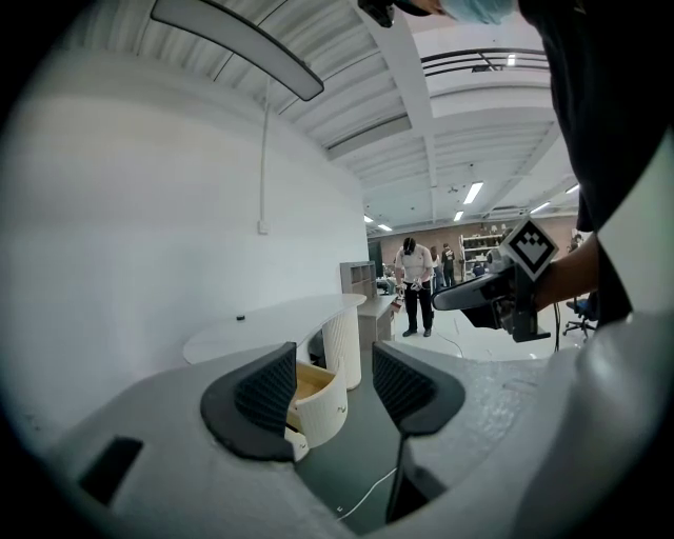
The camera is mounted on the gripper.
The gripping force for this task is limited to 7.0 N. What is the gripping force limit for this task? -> 7.0 N
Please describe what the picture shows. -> A wide-angle view past dark gripper jaws shows a white curved table with an open drawer beside a white wall, with people standing in a large workspace beyond.
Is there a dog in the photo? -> No, there is no dog in the photo.
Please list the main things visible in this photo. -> Gripper jaws, white table, open drawer, people, shelves, ceiling lights
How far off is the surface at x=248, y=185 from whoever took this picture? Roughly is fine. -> 1.0 meters
